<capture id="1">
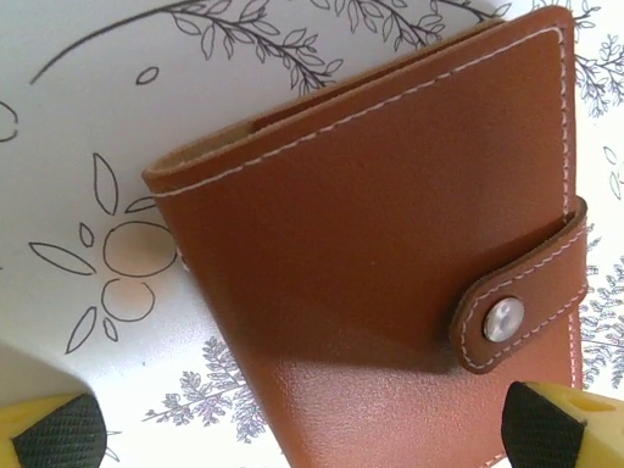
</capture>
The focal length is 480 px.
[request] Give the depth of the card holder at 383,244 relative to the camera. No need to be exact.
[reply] 8 centimeters.
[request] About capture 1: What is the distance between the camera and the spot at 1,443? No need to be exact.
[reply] 7 centimeters.
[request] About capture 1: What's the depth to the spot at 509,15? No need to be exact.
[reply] 10 centimeters.
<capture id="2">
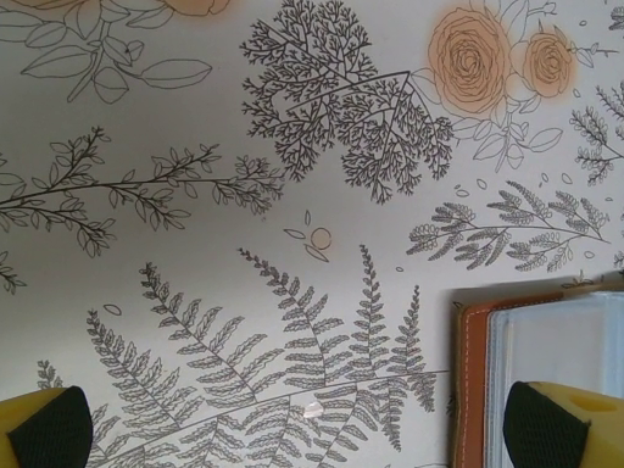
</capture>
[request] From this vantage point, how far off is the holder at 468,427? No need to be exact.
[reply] 18 centimeters.
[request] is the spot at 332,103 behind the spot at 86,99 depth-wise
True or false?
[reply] True.
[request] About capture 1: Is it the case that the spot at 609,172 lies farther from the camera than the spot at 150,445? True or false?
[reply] True.
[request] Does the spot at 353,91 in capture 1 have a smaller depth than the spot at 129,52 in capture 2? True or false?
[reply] True.
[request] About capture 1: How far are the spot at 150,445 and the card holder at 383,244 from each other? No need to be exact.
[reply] 7 centimeters.
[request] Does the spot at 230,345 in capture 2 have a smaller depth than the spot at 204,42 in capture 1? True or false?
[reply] False.
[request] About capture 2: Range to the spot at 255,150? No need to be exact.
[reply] 15 centimeters.
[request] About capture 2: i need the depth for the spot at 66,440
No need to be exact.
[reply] 8 centimeters.
